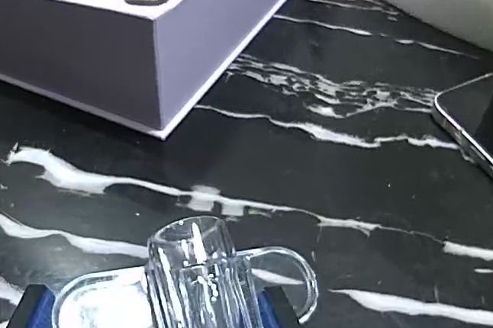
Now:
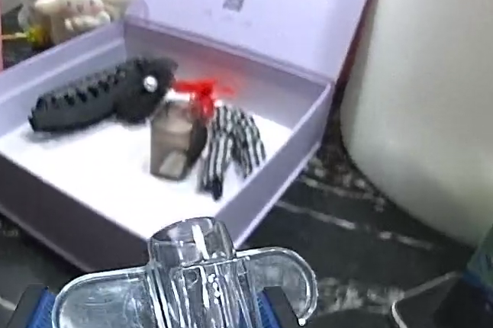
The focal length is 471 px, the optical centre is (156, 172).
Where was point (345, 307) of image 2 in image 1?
[378, 106]
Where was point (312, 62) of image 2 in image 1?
out of view
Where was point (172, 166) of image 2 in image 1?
out of view
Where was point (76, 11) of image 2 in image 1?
out of view
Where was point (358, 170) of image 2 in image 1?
out of view
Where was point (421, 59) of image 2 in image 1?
out of view
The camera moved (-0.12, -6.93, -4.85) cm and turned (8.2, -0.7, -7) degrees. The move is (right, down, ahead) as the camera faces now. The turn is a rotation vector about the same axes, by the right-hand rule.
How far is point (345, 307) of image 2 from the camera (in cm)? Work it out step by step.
Same point in image 1: (378, 106)
Lens distortion: too large to triangulate
Depth: about 26.0 cm
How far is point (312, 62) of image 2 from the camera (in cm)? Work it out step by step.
Same point in image 1: out of view, so can't triangulate
Depth: about 36.3 cm
